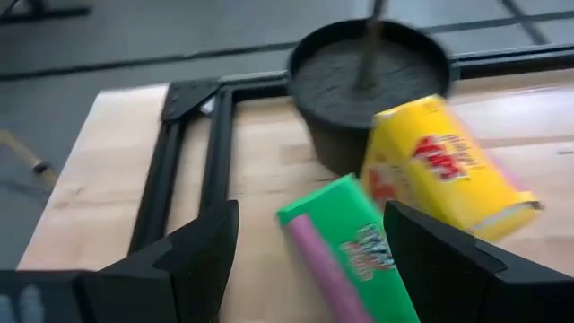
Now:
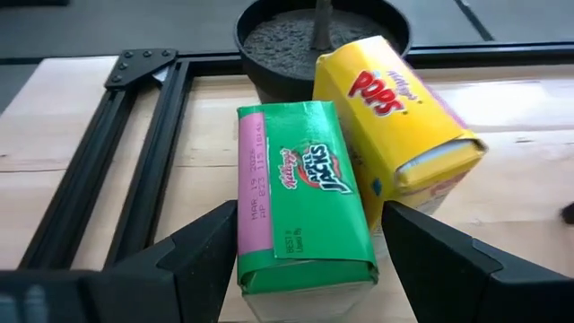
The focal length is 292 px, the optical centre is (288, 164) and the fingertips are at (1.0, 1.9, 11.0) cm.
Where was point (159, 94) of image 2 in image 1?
[209, 124]
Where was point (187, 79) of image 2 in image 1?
[233, 107]
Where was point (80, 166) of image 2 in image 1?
[151, 200]
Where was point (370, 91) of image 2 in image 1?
[432, 156]
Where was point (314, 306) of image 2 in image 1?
out of view
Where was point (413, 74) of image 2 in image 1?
[472, 135]
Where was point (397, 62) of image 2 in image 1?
[455, 124]
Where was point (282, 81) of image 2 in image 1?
[333, 126]
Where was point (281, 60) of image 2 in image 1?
[329, 100]
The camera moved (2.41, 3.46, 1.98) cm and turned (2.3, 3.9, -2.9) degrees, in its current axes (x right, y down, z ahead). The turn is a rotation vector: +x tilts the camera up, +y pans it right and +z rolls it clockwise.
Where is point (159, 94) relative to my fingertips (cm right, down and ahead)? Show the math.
Same point in image 1: (209, 124)
Lens distortion: small
Corrected for the turn = (209, 124) rotated by (-2.3, -3.9, 2.9) degrees = (190, 131)
Shift in y = 131 - 94 = 37 px
Pixels from centre = 131 - 164 = -33 px
Depth = (focal length * move down - pixels from centre * move ahead) / shift = (292 * 3.46 - (-33) * 1.98) / 37 = (1010.32 - (-65.34)) / 37 = 1075.66 / 37 = 29.1 cm
Right of the camera ≈ -13.1 cm
Down from the camera ≈ -7.0 cm
From the fingertips = (right, down, depth) - fingertips = (-13.1, -7.0, 29.1) - (1.0, 1.9, 11.0) = (-14.1, -8.9, 18.1) cm
If I closed now, would that point be between the fingertips? no
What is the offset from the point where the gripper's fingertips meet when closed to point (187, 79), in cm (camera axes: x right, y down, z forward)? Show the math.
Same point in image 1: (233, 107)
Lens distortion: small
Corrected for the turn = (233, 107) rotated by (-2.3, -3.9, 2.9) degrees = (215, 115)
Shift in y = 115 - 79 = 36 px
Pixels from centre = 115 - 164 = -49 px
Depth = (focal length * move down - pixels from centre * move ahead) / shift = (292 * 3.46 - (-49) * 1.98) / 36 = (1010.32 - (-97.02)) / 36 = 1107.34 / 36 = 30.8 cm
Right of the camera = (x - centre x) * depth / focal length = (187 - 288) * 30.8 / 292 = -10.7 cm
Down from the camera = (y - centre y) * depth / focal length = (79 - 164) * 30.8 / 292 = -9.0 cm
From the fingertips = (right, down, depth) - fingertips = (-10.7, -9.0, 30.8) - (1.0, 1.9, 11.0) = (-11.7, -10.9, 19.8) cm
If I closed now, would that point be between the fingertips? no
